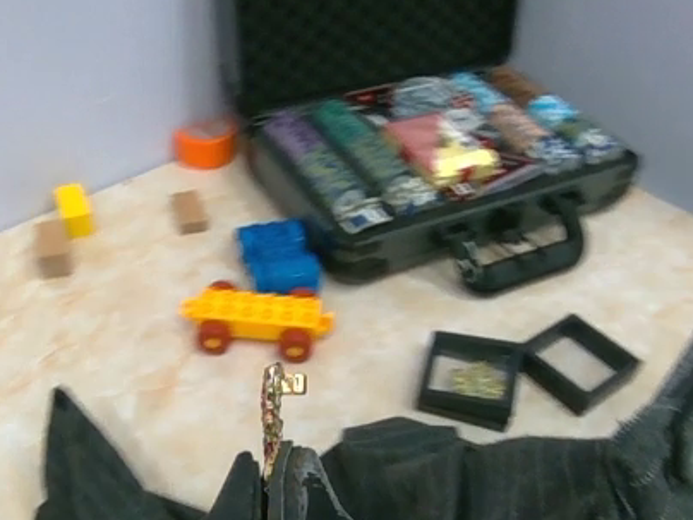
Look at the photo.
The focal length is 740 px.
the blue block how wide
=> 5.9 centimeters.
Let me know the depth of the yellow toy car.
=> 57.7 centimeters.
